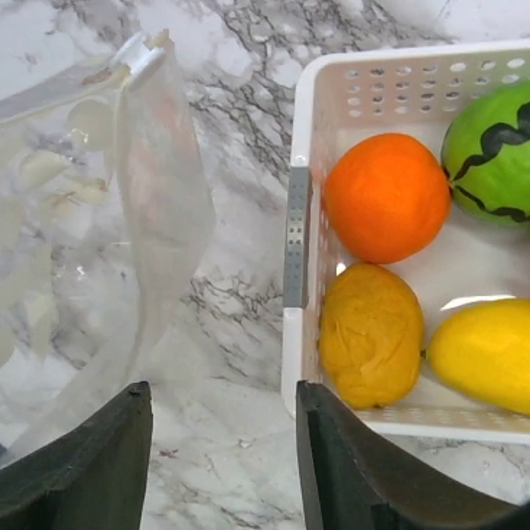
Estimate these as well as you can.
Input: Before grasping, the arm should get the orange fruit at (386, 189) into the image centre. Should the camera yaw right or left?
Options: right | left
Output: right
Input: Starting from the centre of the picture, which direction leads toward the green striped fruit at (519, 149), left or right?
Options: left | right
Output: right
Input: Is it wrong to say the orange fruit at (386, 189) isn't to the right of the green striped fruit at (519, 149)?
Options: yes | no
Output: no
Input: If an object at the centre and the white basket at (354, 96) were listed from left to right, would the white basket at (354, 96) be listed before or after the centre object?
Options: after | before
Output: after
